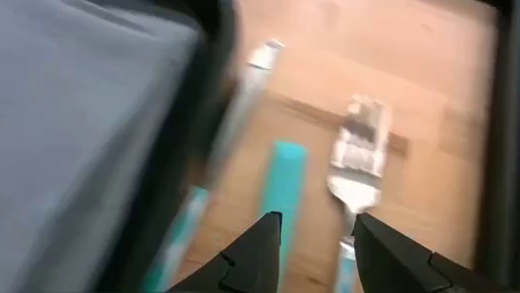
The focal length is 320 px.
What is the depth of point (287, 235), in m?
0.163
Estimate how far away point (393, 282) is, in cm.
7.3
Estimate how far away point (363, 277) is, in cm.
9.4
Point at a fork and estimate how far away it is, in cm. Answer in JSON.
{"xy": [357, 158], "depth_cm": 19.1}
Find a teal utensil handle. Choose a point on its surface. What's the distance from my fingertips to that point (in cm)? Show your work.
Where the fingertips would meet: at (323, 231), depth ≈ 10.9 cm
Teal utensil handle: at (181, 235), depth ≈ 16.3 cm
Forward = object depth - fingertip depth = 16.3 - 10.9 = 5.4 cm
Right of the fingertips ≈ -6.8 cm
Down from the fingertips ≈ 1.1 cm
Straight-line distance = sqrt(forward^2 + right^2 + down^2) = sqrt(5.4^2 + (-6.8)^2 + 1.1^2) = 8.8 cm
